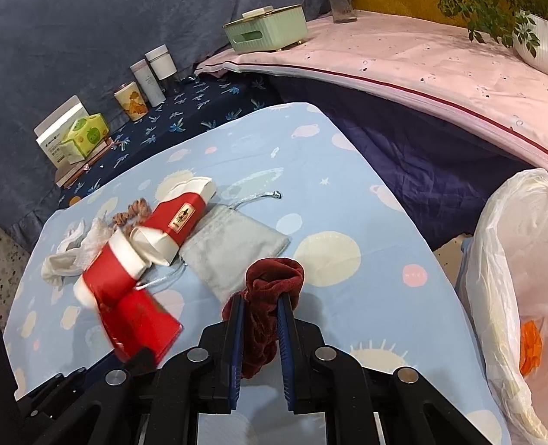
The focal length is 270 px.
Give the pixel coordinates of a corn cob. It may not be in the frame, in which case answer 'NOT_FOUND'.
NOT_FOUND

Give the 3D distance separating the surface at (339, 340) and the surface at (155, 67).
approximately 99.8 centimeters

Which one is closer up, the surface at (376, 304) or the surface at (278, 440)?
the surface at (278, 440)

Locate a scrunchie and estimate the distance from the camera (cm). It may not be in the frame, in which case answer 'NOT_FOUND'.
(272, 279), 12.8 centimeters

